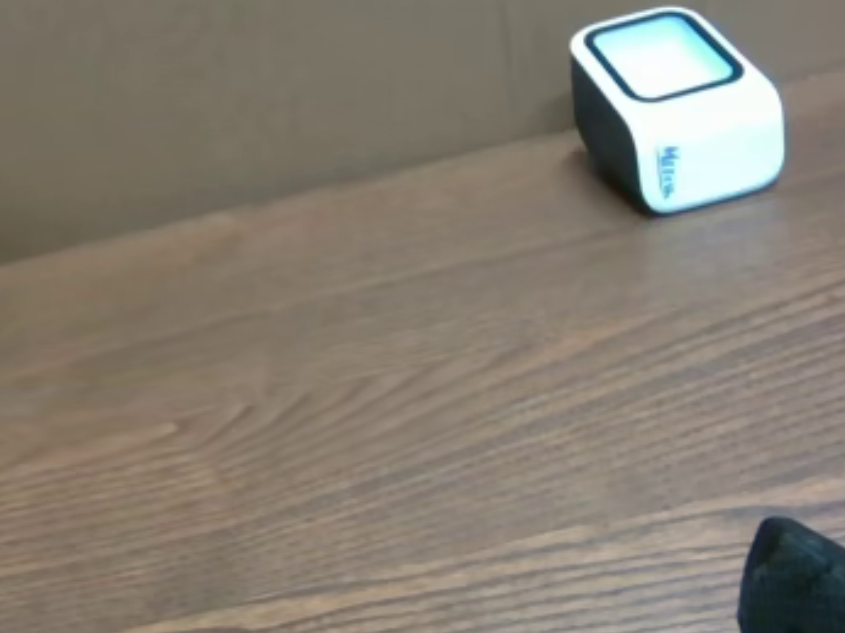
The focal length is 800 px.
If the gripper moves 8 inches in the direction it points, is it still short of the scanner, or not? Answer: Yep
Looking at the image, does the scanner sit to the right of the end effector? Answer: Yep
